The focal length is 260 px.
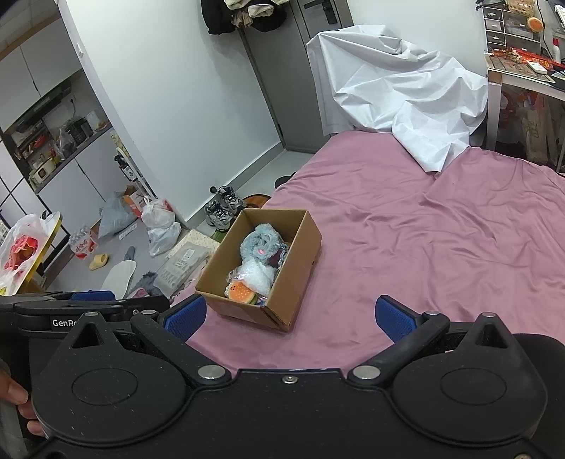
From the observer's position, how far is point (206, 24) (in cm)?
103.0

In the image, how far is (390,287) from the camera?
15.38 inches

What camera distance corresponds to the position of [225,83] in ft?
4.449

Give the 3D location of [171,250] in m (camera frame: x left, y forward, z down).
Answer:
(0.675, 1.401, 0.103)

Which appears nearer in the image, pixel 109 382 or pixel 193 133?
pixel 109 382

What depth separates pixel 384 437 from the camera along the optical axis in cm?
3.6

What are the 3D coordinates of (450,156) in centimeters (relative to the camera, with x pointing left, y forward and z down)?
(-38.8, 53.5, -18.3)

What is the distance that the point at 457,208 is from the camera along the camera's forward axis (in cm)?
44.6

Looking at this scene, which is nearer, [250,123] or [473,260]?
[473,260]

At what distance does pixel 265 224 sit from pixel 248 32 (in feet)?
4.656

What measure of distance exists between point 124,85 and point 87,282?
4.553 ft

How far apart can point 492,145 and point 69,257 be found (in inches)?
121.59

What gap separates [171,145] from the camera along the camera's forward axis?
126.8 cm

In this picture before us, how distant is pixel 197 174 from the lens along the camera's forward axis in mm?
1442

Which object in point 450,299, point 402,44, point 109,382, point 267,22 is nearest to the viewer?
point 109,382

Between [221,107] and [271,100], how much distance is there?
1.206 ft

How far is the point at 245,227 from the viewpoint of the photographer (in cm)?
52.7

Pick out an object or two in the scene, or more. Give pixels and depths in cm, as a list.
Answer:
- open cardboard box (293, 279): 40.5 cm
- white sheet (399, 95): 73.8 cm
- orange burger plush (240, 292): 42.7 cm
- pink bed sheet (441, 240): 40.8 cm
- grey plush toy (261, 245): 47.9 cm
